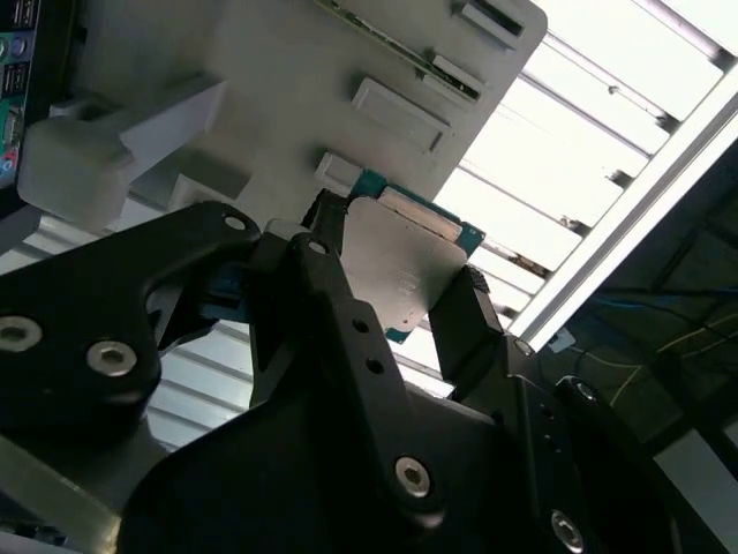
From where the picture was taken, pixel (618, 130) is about 11 inches away.
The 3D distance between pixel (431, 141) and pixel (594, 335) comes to 50 inches.
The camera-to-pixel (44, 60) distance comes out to 10 inches.
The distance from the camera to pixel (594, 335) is 53 inches.
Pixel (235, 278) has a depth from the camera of 4 inches.
